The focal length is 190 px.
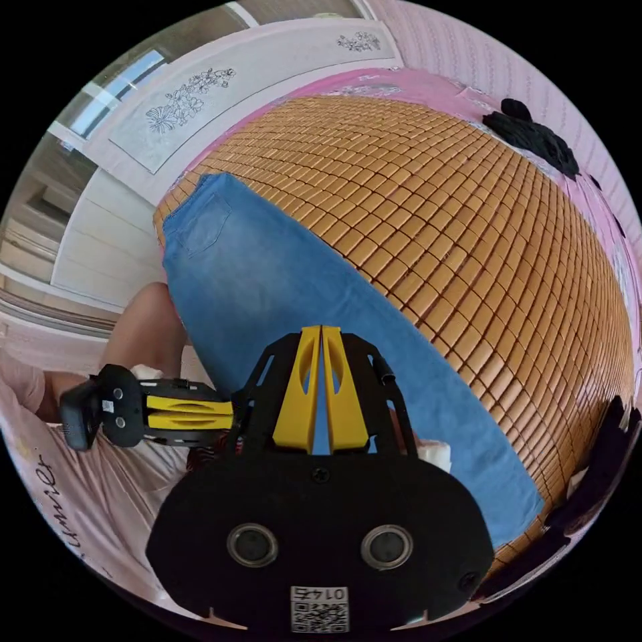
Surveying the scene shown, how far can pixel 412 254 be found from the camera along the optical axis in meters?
0.209

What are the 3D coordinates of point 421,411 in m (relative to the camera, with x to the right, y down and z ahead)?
(0.106, 0.087, 0.170)

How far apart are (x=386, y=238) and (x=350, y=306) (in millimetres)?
107

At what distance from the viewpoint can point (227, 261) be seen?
10.08 inches

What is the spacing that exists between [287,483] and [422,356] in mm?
180

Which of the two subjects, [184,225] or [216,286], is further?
[184,225]

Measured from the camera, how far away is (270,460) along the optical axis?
1.86 inches

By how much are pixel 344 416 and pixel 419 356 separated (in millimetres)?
147

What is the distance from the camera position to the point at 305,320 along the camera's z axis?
215mm

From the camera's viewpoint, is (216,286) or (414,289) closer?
(414,289)

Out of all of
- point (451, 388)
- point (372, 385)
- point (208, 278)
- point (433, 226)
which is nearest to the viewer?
point (372, 385)

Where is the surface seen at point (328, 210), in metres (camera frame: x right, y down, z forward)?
(0.010, -0.174, 0.246)

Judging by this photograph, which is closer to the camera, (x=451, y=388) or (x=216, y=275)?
(x=451, y=388)

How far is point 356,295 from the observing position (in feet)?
0.677

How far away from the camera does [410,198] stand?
221mm

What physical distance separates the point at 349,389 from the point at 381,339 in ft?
0.418

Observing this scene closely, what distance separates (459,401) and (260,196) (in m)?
0.414

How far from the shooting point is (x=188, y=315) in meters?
0.261

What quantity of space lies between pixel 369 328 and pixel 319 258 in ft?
0.343

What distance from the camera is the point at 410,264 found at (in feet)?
0.679

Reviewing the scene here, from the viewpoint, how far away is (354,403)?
0.231 ft

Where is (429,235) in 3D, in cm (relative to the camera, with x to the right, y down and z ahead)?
(14.4, -12.2, 20.7)

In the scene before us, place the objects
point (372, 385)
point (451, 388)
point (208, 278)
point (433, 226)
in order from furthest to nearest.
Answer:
1. point (208, 278)
2. point (433, 226)
3. point (451, 388)
4. point (372, 385)
